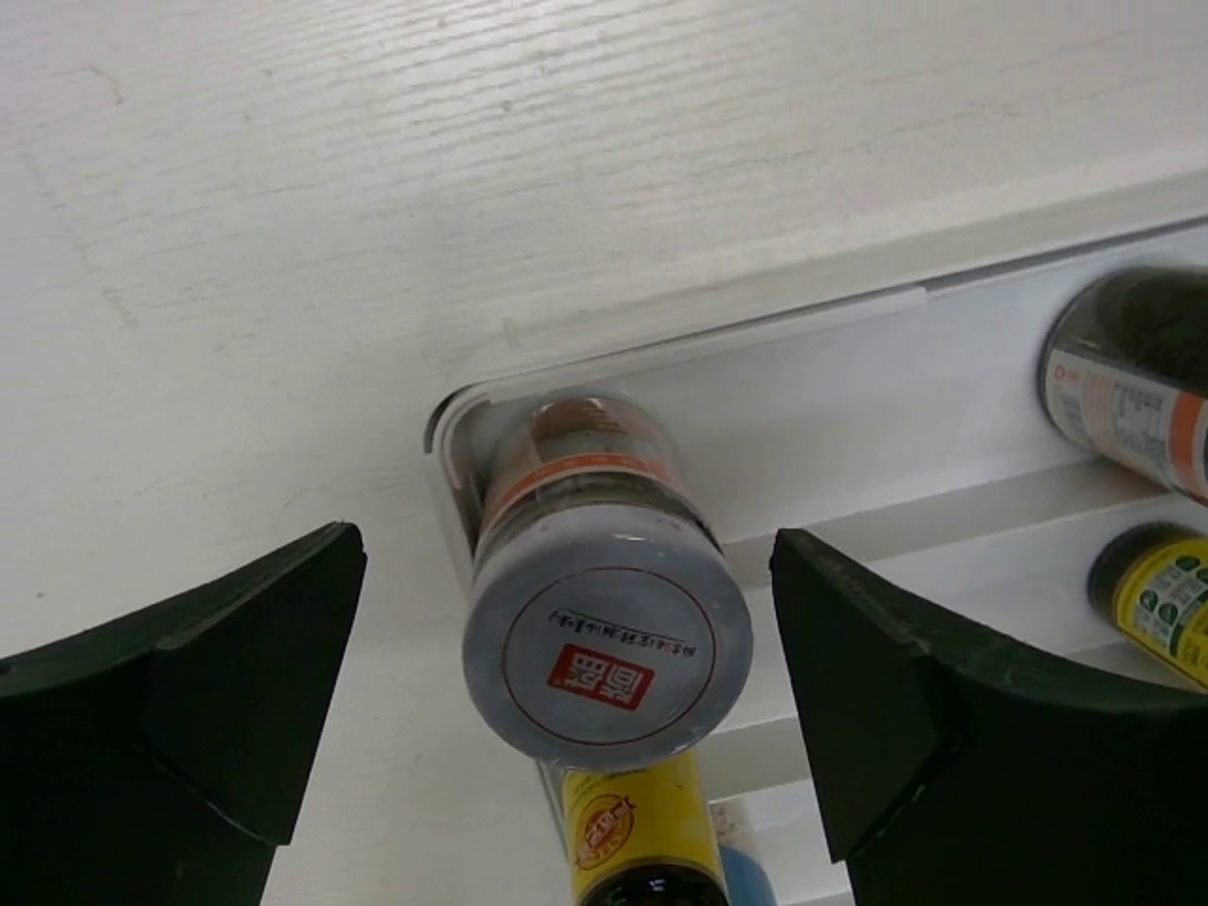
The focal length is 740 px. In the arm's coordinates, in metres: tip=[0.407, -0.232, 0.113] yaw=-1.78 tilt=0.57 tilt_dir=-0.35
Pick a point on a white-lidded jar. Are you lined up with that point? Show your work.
White-lidded jar: at (606, 652)
Where the gripper would land: (563, 543)
Error right in the image: about 0.009 m
Error up in the image: about -0.022 m
Image right, in the arm's axes = (cos(yaw), sin(yaw)) = (cos(-1.78), sin(-1.78)) = (-0.208, -0.978)
Image up, in the arm's axes = (-sin(yaw), cos(yaw)) = (0.978, -0.208)
Move = error right * image right + error up * image up = 0.009 * (-0.208, -0.978) + (-0.022) * (0.978, -0.208) = (-0.023, -0.004) m
Goal = tip + move = (0.407, -0.232) + (-0.023, -0.004) = (0.384, -0.236) m
Length of the move = sqrt((-0.023)^2 + (-0.004)^2) = 0.023 m
Lined up (within 0.02 m)? 0.023 >= 0.02, so no
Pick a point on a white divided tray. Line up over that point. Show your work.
White divided tray: at (878, 423)
Where the gripper would land: (563, 543)
Error right in the image: about 0.108 m
Error up in the image: about -0.002 m
Image right, in the arm's axes = (cos(yaw), sin(yaw)) = (cos(-1.78), sin(-1.78)) = (-0.208, -0.978)
Image up, in the arm's axes = (-sin(yaw), cos(yaw)) = (0.978, -0.208)
Move = error right * image right + error up * image up = 0.108 * (-0.208, -0.978) + (-0.002) * (0.978, -0.208) = (-0.024, -0.105) m
Goal = tip + move = (0.407, -0.232) + (-0.024, -0.105) = (0.383, -0.337) m
Length of the move = sqrt((-0.024)^2 + (-0.105)^2) = 0.108 m
Lined up to begin with (within 0.02 m)? 0.108 >= 0.02, so no
